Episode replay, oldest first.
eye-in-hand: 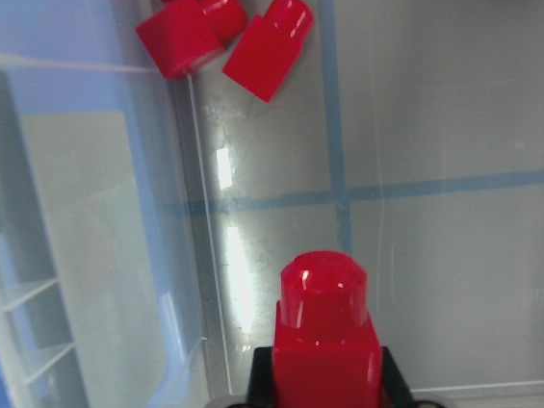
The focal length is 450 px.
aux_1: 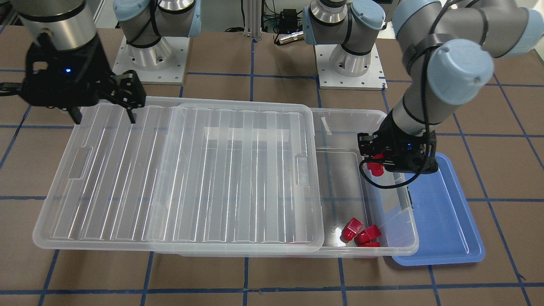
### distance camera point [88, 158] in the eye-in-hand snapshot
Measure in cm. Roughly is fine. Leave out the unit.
20

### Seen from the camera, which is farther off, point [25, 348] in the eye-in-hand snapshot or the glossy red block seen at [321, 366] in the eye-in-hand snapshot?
point [25, 348] in the eye-in-hand snapshot

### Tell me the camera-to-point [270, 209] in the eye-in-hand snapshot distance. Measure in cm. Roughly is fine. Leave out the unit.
31

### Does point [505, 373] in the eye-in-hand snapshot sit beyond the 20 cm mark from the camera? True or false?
true

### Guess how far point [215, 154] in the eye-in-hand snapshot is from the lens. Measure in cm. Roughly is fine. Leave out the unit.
30

